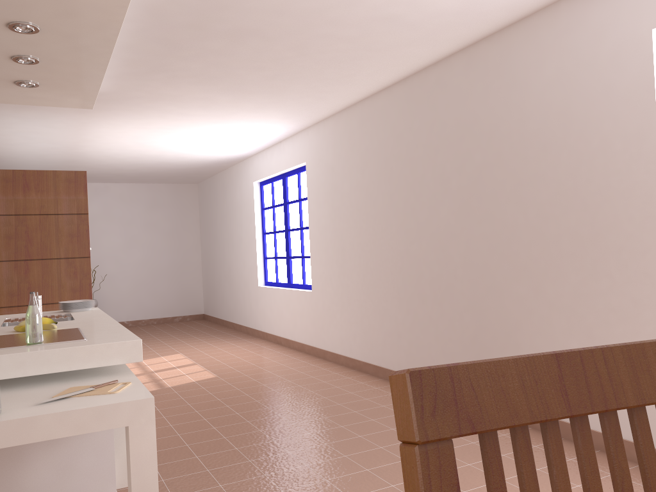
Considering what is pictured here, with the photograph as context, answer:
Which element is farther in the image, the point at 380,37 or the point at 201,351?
the point at 201,351

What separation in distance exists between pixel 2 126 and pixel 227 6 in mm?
3521

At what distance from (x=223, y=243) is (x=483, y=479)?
6.94m

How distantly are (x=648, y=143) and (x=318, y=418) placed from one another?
2.61 metres

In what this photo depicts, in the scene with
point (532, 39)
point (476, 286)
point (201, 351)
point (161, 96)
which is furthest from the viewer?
point (201, 351)

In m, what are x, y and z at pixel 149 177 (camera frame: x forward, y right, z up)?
(9.31, -2.92, 1.13)

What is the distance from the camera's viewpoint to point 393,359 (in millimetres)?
4868

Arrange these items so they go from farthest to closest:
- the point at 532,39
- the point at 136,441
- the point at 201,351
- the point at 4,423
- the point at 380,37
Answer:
the point at 201,351 > the point at 380,37 > the point at 532,39 > the point at 136,441 > the point at 4,423

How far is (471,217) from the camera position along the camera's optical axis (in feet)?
12.9

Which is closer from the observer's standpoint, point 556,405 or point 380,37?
point 556,405

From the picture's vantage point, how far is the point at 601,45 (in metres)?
2.98

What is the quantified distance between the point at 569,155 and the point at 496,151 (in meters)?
0.58

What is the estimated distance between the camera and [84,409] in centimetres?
199

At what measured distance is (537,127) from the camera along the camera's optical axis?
3.38 metres

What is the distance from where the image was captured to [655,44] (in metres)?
2.74

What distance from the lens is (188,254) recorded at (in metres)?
10.4

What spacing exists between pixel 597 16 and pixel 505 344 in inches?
78.5

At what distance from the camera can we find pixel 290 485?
2811 mm

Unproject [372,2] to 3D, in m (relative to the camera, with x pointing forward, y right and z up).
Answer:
(3.11, 0.24, 1.33)

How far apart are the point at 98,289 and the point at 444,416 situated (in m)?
10.1

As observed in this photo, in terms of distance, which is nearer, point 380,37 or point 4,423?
point 4,423

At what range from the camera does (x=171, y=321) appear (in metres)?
10.2

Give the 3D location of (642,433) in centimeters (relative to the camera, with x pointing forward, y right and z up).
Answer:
(50, 28, -17)
